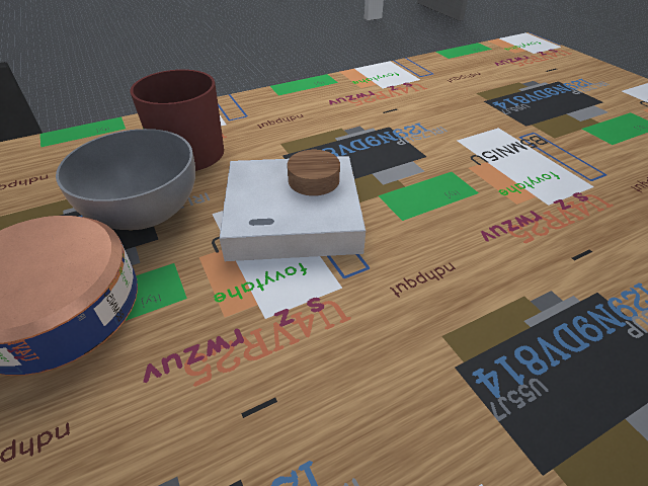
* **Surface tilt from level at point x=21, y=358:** 90 degrees
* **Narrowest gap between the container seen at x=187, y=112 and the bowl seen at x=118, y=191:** 0.6cm
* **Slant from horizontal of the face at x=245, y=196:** 0 degrees
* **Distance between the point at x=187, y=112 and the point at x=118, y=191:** 7.4cm
